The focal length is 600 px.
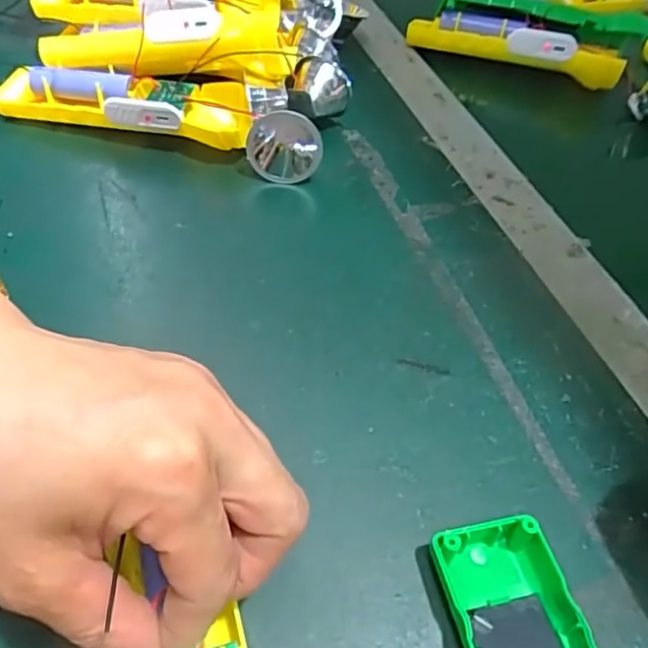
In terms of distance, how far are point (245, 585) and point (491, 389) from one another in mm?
157

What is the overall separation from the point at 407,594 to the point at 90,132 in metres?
0.33

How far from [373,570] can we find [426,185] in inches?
9.32

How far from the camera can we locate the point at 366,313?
1.021ft

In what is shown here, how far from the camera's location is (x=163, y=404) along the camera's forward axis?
0.510 feet

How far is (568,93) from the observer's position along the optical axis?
0.48 m

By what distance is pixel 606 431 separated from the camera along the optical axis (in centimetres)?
28.4

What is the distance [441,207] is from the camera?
0.37m

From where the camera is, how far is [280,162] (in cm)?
36.5

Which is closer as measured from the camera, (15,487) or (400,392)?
(15,487)

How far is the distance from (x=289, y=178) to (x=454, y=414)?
0.18 m

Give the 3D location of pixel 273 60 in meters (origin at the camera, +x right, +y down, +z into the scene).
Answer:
(-0.031, -0.163, 0.362)

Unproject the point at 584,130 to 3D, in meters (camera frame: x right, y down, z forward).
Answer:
(0.213, -0.159, 0.491)

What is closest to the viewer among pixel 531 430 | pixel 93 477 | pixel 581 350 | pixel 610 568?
pixel 93 477

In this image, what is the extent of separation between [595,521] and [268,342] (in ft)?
0.53

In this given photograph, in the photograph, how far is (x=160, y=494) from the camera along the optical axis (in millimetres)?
146

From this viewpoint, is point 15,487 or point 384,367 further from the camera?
point 384,367

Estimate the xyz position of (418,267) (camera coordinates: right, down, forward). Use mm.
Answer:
(53, -32, 335)

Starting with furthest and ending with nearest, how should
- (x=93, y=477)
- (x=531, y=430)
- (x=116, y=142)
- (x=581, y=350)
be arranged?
(x=116, y=142)
(x=581, y=350)
(x=531, y=430)
(x=93, y=477)

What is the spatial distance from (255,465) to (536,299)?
0.707 ft

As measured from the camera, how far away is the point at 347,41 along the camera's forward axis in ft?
1.59

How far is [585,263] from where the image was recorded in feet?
1.15

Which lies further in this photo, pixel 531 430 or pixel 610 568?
pixel 531 430
